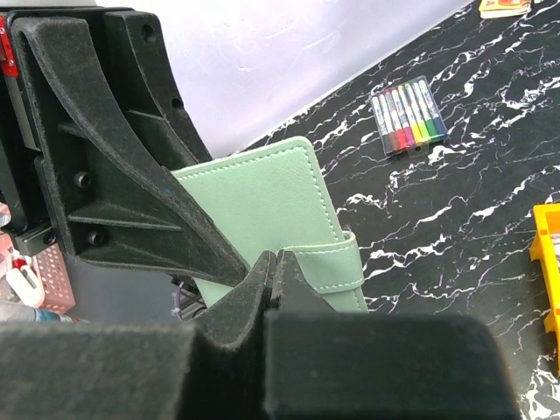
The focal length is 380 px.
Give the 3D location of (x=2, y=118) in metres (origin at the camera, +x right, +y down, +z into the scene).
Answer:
(-0.104, -0.034, 0.146)

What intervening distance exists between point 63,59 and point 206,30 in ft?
1.866

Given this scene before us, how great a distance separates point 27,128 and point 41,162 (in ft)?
0.044

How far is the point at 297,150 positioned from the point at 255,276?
4.8 cm

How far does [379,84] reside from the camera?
2.365 ft

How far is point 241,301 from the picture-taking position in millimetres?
91

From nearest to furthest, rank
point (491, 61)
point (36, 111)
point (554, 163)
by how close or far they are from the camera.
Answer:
1. point (36, 111)
2. point (554, 163)
3. point (491, 61)

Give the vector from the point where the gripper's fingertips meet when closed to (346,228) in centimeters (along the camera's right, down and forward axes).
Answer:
(10.7, 1.1, 45.5)

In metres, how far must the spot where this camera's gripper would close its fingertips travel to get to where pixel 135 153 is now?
0.069

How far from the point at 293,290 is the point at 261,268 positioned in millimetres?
25

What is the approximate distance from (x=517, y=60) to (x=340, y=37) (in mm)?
318

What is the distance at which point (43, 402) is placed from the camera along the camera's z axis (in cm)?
2.9

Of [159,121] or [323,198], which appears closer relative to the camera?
[323,198]

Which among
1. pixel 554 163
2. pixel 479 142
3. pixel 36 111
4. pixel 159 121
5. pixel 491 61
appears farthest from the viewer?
pixel 491 61

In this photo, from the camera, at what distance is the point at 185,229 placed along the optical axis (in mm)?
161

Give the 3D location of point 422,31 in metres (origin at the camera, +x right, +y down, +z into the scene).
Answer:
(0.284, -0.357, 0.745)

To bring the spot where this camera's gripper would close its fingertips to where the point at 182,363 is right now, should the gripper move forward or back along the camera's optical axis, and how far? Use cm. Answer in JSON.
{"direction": "back", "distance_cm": 11.4}

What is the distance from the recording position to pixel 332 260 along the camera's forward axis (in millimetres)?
149

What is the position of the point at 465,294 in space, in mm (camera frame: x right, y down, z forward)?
(243, 110, 482)

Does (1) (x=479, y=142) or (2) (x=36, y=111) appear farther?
(1) (x=479, y=142)

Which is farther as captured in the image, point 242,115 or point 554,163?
point 242,115

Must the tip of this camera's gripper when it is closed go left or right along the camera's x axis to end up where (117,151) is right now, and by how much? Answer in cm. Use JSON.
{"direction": "left", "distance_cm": 6.0}

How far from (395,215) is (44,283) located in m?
0.679

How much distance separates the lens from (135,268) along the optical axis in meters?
0.173

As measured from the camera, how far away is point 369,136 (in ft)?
2.200

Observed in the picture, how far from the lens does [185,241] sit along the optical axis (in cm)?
16.5

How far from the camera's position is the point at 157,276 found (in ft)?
2.391
